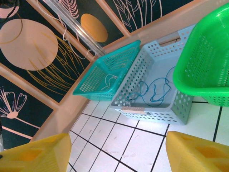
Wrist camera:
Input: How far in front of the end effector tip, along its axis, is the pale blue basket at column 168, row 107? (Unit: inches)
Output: around 6.3 inches
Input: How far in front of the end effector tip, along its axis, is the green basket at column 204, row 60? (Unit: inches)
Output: around 10.6 inches
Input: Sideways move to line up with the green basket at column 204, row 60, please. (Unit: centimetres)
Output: 21.6 centimetres right
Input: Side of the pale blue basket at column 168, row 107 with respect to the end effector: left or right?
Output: right
